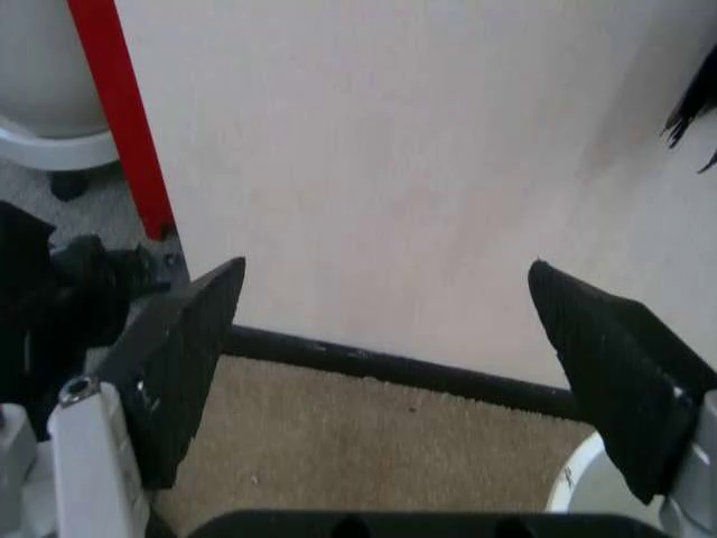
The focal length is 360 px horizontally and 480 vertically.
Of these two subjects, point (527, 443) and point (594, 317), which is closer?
point (594, 317)

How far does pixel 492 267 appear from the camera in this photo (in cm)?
41.9

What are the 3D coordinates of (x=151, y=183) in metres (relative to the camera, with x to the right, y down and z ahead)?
(-0.343, -0.110, 0.601)

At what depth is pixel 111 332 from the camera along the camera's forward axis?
1.893ft

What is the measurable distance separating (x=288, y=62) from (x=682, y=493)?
1.034 feet

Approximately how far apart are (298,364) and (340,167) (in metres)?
0.292

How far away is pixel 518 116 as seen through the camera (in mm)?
314

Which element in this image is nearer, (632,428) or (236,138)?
(632,428)

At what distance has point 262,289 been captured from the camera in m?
0.492

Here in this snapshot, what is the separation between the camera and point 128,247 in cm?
67.4

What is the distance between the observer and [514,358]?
51.6 centimetres

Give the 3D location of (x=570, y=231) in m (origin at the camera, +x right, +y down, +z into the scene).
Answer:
(0.221, -0.031, 0.376)

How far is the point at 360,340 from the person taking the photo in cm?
53.4

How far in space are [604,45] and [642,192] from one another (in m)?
0.128

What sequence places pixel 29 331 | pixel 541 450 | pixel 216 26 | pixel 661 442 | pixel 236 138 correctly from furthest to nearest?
pixel 541 450, pixel 29 331, pixel 236 138, pixel 216 26, pixel 661 442

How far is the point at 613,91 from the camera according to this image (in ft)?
0.961

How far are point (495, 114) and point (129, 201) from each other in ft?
2.316

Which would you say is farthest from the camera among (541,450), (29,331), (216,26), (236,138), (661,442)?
(541,450)

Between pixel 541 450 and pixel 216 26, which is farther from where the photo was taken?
pixel 541 450

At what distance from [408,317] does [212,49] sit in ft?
1.067

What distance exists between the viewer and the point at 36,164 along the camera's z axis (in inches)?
25.53

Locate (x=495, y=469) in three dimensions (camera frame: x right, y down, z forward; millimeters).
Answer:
(203, 218, 534)

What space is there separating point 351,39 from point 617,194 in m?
0.273
